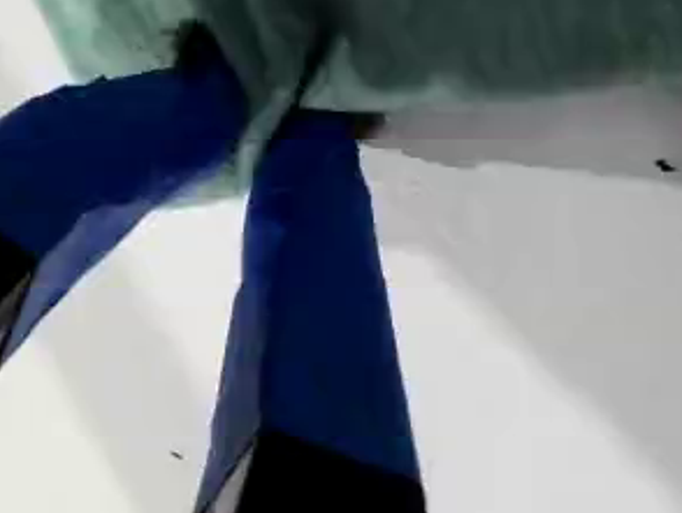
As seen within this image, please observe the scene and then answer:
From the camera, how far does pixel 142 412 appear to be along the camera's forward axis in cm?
22.4

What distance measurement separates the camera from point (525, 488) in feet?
0.580

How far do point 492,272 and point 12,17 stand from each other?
0.091 meters

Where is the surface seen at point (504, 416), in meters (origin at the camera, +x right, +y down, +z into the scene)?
(0.024, 0.024, 0.172)

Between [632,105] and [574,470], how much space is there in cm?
5.7

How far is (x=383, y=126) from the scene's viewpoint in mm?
163

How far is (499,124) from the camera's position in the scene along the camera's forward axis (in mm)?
154

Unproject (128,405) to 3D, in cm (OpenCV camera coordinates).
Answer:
(-4.2, 3.0, 22.5)

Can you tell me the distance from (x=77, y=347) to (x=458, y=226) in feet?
0.313

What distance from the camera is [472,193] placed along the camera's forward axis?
0.525 ft

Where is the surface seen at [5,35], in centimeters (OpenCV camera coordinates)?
(-5.7, -3.8, 19.0)

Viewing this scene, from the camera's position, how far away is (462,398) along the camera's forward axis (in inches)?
6.87

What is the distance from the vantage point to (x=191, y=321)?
20.2 centimetres

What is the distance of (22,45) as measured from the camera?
0.622 feet

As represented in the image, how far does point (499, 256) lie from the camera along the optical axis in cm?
16.2
